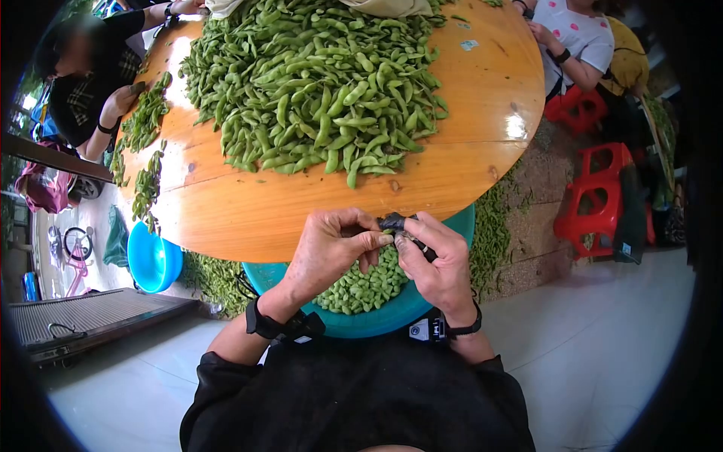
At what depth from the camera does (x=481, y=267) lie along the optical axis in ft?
3.33

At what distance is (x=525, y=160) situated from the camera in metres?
1.07

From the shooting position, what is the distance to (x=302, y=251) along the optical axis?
233 millimetres

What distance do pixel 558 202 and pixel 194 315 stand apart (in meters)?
2.30

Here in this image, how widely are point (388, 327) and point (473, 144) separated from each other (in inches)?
11.77

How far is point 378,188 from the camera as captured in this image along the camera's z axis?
0.991ft

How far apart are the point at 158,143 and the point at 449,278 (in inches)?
21.22

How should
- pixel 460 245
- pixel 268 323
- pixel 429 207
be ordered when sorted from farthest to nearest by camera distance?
pixel 429 207
pixel 268 323
pixel 460 245

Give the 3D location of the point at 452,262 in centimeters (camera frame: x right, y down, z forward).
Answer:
(10.5, 5.0, 21.4)

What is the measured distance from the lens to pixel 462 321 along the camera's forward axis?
0.769ft

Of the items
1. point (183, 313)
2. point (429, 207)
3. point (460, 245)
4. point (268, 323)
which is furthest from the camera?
point (183, 313)

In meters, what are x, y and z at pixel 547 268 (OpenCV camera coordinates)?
(1.261, 0.348, 1.031)

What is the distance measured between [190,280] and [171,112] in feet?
3.52

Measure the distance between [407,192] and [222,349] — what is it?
33.5cm

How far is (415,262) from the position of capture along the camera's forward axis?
0.22m

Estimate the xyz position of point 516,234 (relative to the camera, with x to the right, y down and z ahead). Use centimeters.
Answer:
(93.5, 11.7, 104.5)

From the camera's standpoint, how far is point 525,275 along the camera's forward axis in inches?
40.87

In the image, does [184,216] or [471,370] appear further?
[184,216]

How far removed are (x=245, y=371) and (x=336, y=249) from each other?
20.4 cm

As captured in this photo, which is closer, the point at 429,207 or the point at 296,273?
the point at 296,273

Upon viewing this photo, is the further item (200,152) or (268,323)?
(200,152)

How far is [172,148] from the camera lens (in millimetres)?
324

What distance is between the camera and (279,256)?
311 mm
